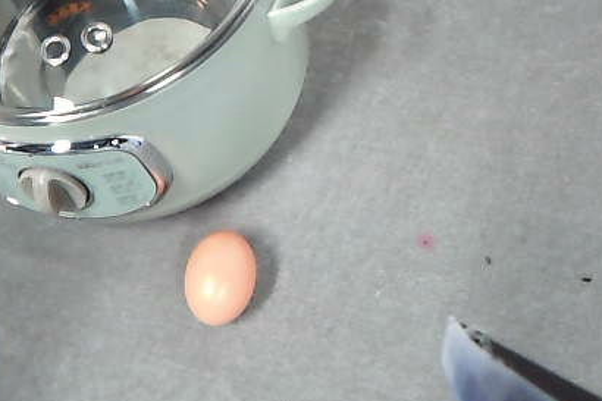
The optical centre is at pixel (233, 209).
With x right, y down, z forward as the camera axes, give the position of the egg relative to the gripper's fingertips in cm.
-0.6, 1.3, 24.9
